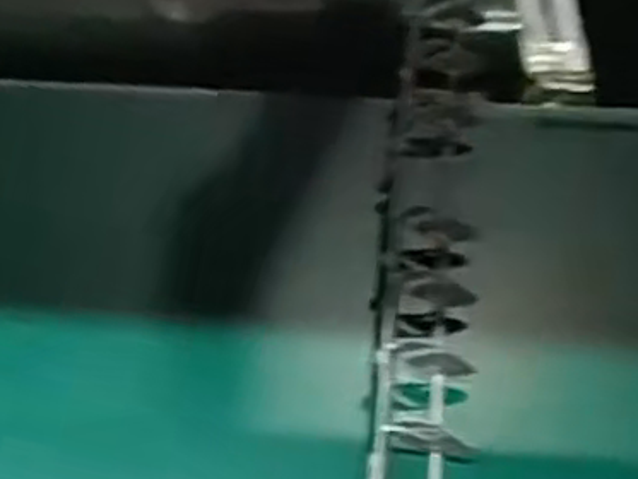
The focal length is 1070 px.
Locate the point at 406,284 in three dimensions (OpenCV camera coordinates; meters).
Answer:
(0.046, 0.025, 0.598)

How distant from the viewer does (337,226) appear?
640 millimetres

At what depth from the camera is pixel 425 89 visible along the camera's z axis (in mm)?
712

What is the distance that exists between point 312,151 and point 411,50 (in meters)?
0.113

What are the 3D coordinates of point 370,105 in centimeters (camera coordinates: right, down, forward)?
(2.9, -8.1, 66.8)

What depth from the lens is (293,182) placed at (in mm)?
646

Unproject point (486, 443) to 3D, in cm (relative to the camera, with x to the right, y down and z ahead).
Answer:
(8.4, 10.5, 56.2)

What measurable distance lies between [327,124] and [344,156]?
0.022 meters

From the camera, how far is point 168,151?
0.640 metres

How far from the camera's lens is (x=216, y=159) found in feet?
2.114

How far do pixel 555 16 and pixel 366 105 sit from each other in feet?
0.636

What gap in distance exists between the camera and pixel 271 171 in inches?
25.48

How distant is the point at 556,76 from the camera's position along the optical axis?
0.750 metres

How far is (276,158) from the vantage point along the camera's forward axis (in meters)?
0.649

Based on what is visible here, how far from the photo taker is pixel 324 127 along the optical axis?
65.2cm
